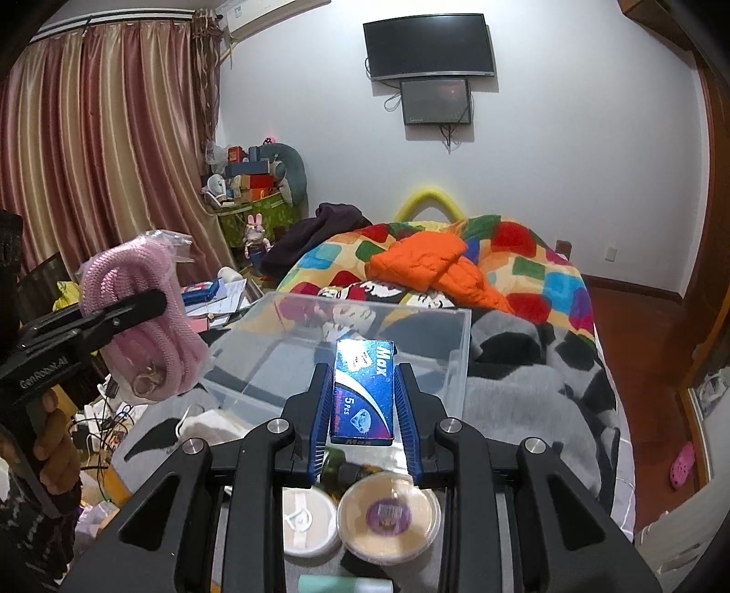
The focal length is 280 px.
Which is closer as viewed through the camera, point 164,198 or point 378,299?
point 378,299

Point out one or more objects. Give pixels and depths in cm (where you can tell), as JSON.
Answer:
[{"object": "orange jacket", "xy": [424, 260], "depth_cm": 52.3}, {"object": "blue box", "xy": [364, 392], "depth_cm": 11.6}, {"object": "colourful quilt", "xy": [539, 269], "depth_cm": 67.3}, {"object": "clear plastic bin", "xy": [278, 361]}]

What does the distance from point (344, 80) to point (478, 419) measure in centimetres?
192.9

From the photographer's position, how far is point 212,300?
0.849m

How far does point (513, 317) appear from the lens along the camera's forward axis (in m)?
0.476

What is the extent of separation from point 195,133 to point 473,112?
1933 mm

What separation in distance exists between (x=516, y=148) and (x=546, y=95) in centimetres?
42.6

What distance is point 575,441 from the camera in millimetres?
197

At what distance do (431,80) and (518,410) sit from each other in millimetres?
1665

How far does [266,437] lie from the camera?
2.81 inches

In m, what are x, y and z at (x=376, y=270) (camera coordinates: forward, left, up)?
(0.547, -0.032, 0.063)

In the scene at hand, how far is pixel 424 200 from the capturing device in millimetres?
1691

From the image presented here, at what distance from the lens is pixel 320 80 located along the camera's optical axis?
1430 mm

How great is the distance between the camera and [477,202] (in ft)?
5.147

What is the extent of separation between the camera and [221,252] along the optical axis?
6.122ft

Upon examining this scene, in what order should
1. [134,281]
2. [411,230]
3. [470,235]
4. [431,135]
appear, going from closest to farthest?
1. [134,281]
2. [470,235]
3. [411,230]
4. [431,135]

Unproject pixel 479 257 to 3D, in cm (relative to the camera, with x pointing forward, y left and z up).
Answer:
(80.6, -37.0, 14.0)

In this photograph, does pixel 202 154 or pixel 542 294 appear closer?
pixel 542 294
